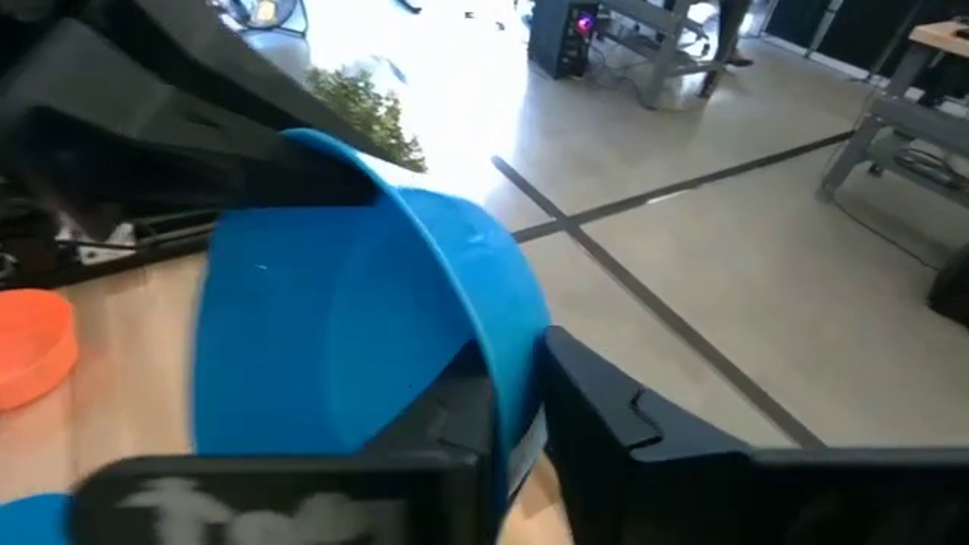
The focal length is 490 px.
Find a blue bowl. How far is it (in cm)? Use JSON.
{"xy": [355, 289], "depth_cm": 15.5}
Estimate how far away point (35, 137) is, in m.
0.110
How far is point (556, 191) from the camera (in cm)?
229.4
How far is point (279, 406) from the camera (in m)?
0.156
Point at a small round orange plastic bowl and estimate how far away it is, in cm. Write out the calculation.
Pixel: (38, 339)
Edge pixels: (39, 289), (39, 397)
Size in the image = 397 - 289 = 108 px
Real size ≈ 10.4 cm
Distance from the camera = focal length · real size / size in the image = 490 · 10.4 / 108 = 47.2 cm
